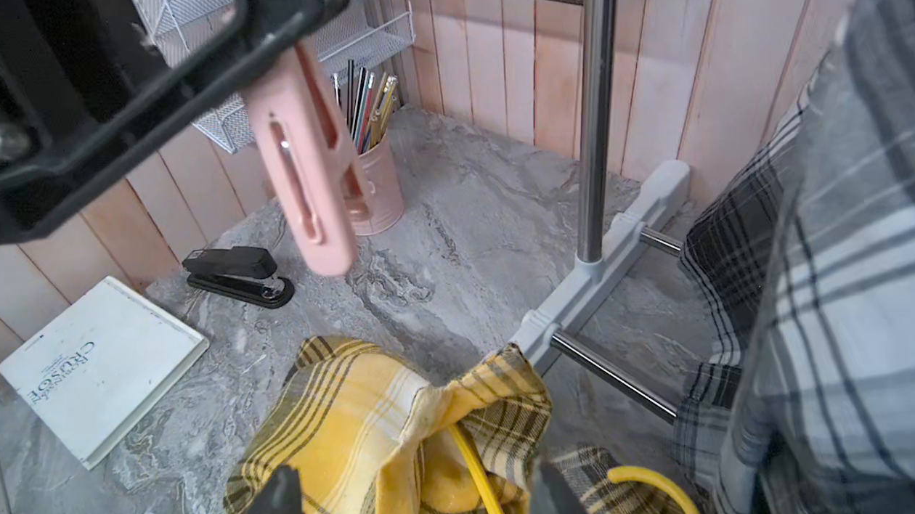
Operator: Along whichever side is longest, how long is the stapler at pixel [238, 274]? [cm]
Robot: 14.7cm
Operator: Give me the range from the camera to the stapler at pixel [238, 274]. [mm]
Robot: 595mm
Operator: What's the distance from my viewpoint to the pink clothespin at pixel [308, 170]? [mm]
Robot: 107mm
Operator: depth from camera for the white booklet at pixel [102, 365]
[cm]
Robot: 55.3cm
